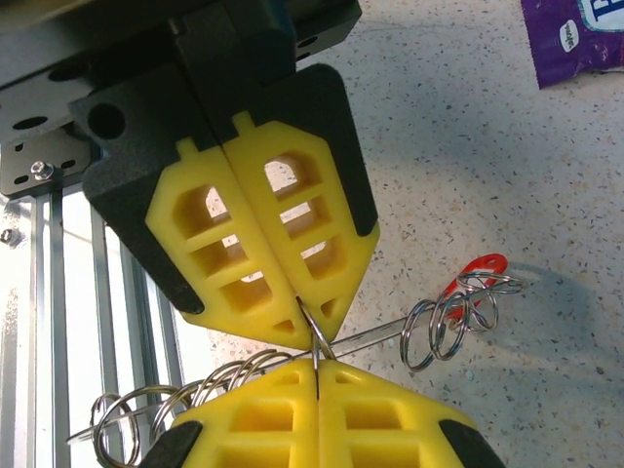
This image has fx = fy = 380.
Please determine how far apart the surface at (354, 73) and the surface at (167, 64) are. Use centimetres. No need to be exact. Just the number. 24
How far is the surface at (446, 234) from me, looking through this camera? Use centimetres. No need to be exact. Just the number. 22
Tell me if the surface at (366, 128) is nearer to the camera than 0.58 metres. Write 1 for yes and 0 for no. 1
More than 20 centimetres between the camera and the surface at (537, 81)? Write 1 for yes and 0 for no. 1
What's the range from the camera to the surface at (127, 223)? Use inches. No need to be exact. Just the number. 3
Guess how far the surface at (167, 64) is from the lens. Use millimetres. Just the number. 67
